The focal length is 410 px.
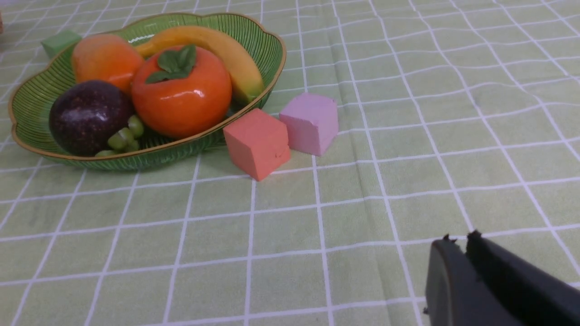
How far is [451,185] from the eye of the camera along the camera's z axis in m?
0.293

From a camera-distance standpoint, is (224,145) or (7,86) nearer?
(224,145)

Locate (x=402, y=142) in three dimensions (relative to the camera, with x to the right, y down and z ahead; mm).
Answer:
(84, -23, 333)

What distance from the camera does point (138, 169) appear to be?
34.4cm

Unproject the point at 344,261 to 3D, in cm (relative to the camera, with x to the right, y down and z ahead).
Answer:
(2.8, 5.7, 25.8)

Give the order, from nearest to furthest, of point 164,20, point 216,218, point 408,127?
point 216,218 < point 408,127 < point 164,20

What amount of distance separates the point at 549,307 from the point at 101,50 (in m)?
0.402

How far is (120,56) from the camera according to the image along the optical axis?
1.230 ft

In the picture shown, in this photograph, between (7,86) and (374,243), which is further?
(7,86)

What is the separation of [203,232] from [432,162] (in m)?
0.177

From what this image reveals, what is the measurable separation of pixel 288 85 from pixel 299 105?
0.323 feet

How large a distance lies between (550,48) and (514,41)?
0.034 metres

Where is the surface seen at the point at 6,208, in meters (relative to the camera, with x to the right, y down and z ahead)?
(-0.231, 0.030, 0.326)

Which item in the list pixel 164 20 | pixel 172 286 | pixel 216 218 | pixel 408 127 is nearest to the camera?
pixel 172 286

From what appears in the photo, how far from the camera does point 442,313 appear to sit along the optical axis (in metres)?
0.084

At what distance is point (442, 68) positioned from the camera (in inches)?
15.95

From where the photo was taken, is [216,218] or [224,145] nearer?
[216,218]

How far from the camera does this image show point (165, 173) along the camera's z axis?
0.337 metres

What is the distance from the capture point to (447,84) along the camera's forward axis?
15.14 inches

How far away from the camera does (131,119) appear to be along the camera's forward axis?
13.04 inches

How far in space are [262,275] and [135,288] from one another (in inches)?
3.17

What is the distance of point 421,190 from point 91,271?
23.2 cm

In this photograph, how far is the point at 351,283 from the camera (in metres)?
0.246
